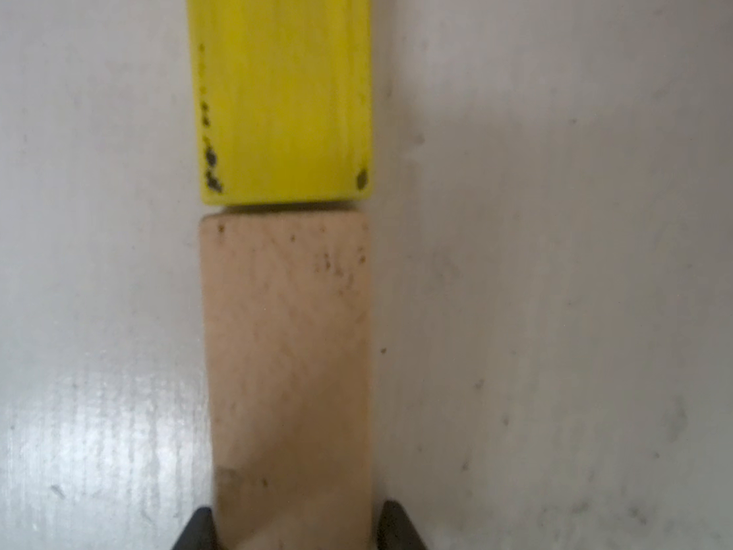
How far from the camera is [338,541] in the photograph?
0.08 meters

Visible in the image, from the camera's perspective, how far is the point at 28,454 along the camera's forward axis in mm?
85

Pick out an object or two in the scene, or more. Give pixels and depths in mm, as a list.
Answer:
- beige plank (287, 359): 76 mm
- yellow plank (280, 44): 69 mm

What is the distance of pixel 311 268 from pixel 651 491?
0.291ft

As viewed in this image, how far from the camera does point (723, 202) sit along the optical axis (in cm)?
10.0

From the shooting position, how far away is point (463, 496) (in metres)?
0.10

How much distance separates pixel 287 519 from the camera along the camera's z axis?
0.263 ft

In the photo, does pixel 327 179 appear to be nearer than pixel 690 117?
Yes

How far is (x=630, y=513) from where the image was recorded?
108mm

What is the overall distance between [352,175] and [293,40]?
22 mm

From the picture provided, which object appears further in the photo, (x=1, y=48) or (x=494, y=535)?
(x=494, y=535)

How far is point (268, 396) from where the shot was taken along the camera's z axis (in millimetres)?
76

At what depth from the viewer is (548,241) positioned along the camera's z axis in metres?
0.10

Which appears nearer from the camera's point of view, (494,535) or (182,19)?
(182,19)

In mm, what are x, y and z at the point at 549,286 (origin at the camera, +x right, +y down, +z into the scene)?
(35, 2, 98)

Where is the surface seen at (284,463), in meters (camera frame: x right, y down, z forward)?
(-0.015, 0.032, 0.079)

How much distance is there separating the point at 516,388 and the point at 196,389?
2.66 inches

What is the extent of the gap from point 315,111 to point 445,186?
1.25 inches
